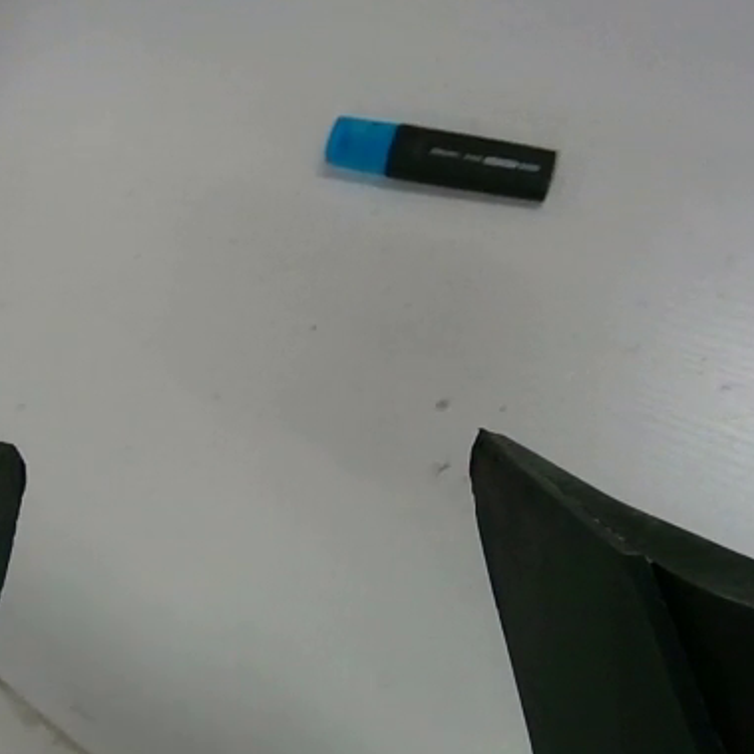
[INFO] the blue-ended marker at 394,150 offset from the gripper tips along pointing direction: 22.2 cm
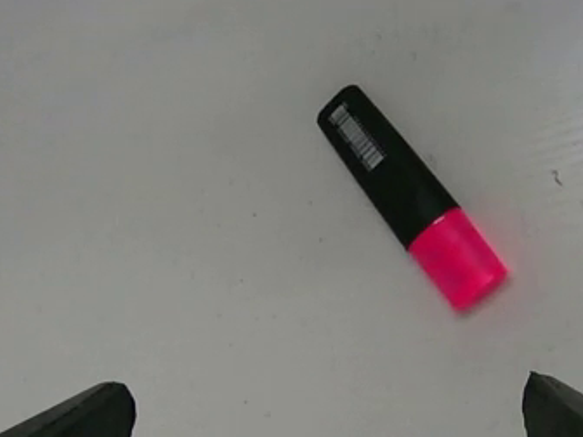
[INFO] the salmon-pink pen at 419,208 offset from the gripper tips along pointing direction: 11.9 cm
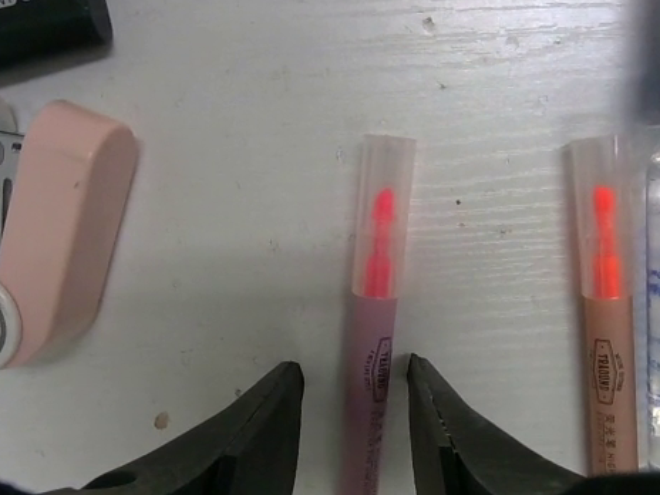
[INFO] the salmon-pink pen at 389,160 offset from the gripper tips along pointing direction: 3.3 cm
